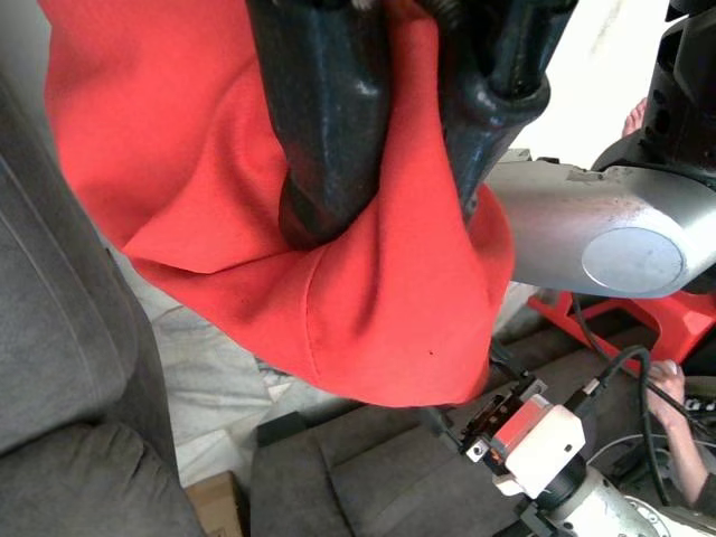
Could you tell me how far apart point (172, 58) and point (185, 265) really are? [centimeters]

around 4.8 cm

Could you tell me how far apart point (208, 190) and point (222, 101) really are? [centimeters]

around 1.8 cm

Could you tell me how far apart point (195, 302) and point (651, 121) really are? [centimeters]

around 28.4 cm

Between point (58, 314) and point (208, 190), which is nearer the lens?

point (208, 190)

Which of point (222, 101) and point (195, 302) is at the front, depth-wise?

point (222, 101)

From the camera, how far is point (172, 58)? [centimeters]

around 9.9 cm

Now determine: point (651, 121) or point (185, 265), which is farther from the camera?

point (651, 121)

